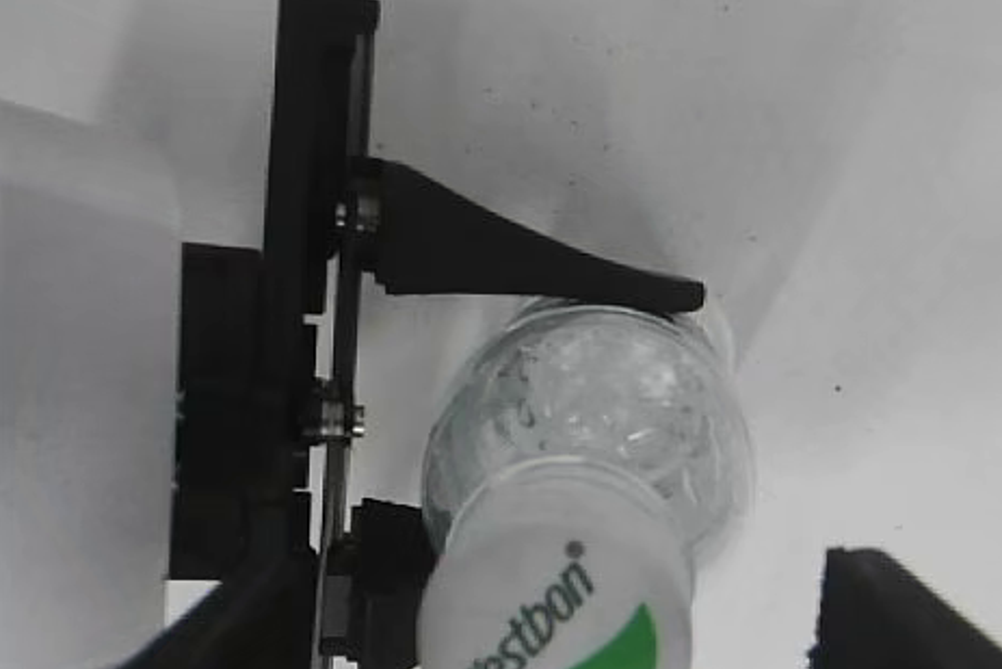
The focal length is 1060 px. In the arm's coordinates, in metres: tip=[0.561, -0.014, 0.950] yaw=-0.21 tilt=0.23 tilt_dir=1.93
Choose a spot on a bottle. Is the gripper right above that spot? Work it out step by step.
Bottle: pixel (542, 516)
Where the gripper would land: (564, 633)
Offset right in the picture: about -0.003 m
Offset up in the picture: about 0.014 m
Picture right, in the arm's axes = (cos(yaw), sin(yaw)) = (cos(-0.21), sin(-0.21)) = (0.978, -0.208)
Picture up, in the arm's axes = (-sin(yaw), cos(yaw)) = (0.208, 0.978)
Move = offset right * picture right + offset up * picture up = -0.003 * (0.978, -0.208) + 0.014 * (0.208, 0.978) = (0.000, 0.014) m
New position = tip + move = (0.561, -0.014) + (0.000, 0.014) = (0.561, 0.000) m
Length of the move = sqrt(0.000^2 + 0.014^2) = 0.014 m
Lined up (within 0.02 m)? 0.014 < 0.02, so yes
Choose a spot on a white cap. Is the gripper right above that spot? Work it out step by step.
White cap: pixel (561, 585)
Where the gripper would land: (564, 633)
Offset right in the picture: about 0.000 m
Offset up in the picture: about 0.007 m
Picture right, in the arm's axes = (cos(yaw), sin(yaw)) = (cos(-0.21), sin(-0.21)) = (0.978, -0.208)
Picture up, in the arm's axes = (-sin(yaw), cos(yaw)) = (0.208, 0.978)
Move = offset right * picture right + offset up * picture up = 0.000 * (0.978, -0.208) + 0.007 * (0.208, 0.978) = (0.001, 0.007) m
New position = tip + move = (0.561, -0.014) + (0.001, 0.007) = (0.562, -0.007) m
Length of the move = sqrt(0.001^2 + 0.007^2) = 0.007 m
Lined up (within 0.02 m)? 0.007 < 0.02, so yes
